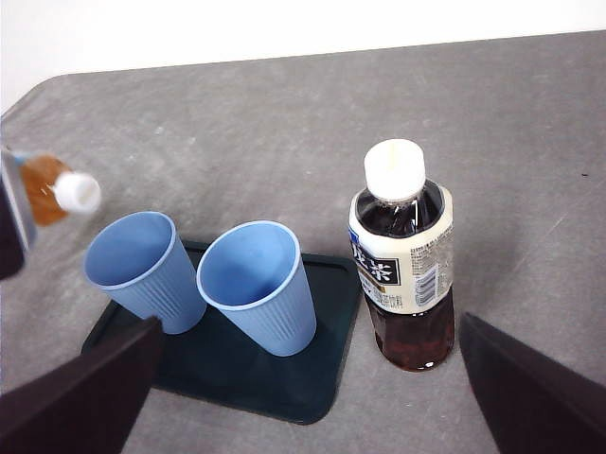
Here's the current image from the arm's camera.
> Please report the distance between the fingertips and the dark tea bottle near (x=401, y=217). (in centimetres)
~12.2 cm
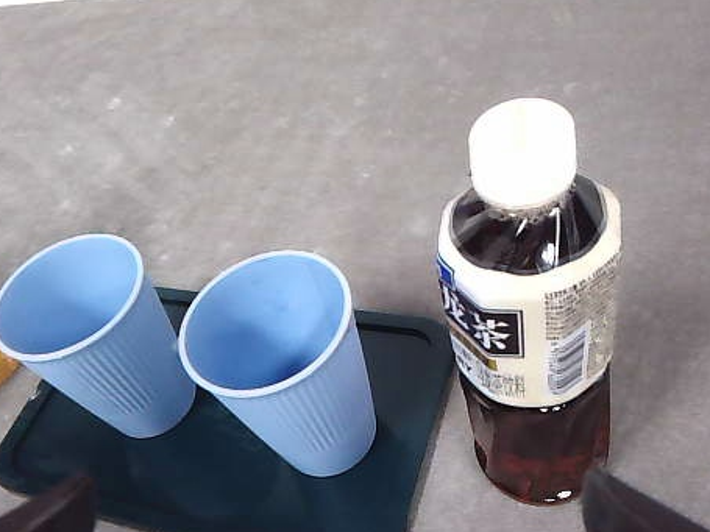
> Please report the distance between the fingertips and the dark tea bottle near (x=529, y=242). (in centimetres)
~12.5 cm
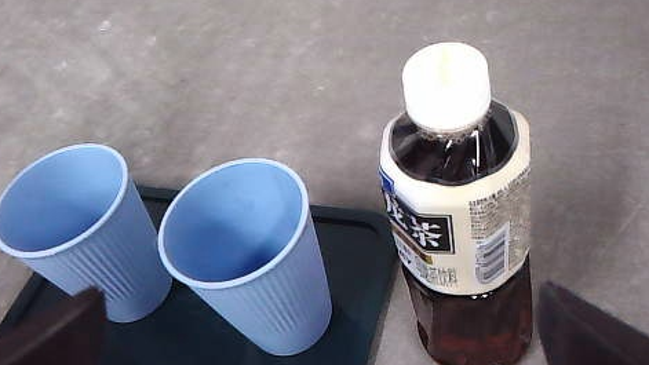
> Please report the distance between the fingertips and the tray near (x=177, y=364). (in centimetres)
~30.7 cm
